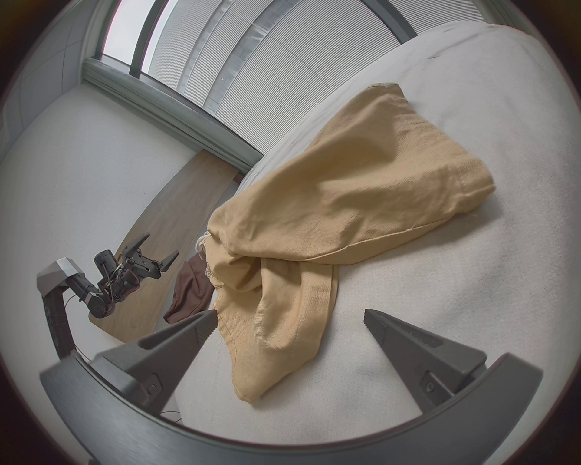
> Tell me the distance from the camera to point column 177, row 172. In inches, please. Return JSON.
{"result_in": 40.8}
> Point column 305, row 284 further away than point column 226, row 163? Return JSON.
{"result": false}
> Which of point column 279, row 110 or point column 345, row 348 is the shorter distance from the camera? Return JSON.
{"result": "point column 345, row 348"}
> Which has the larger depth value, point column 334, row 136 or point column 424, row 271? Return JSON.
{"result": "point column 334, row 136"}
> Report the point-to-point distance between point column 177, row 172 and point column 305, row 284. In inches, please. Return JSON.
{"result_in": 54.8}
> For the log: distance between point column 424, row 271 and point column 226, row 163? In inches, please. Return JSON.
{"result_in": 60.1}
> If you measured straight from point column 279, row 110 to point column 334, row 136 with a ruler, what would you get? In inches, please. Return JSON.
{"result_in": 46.3}
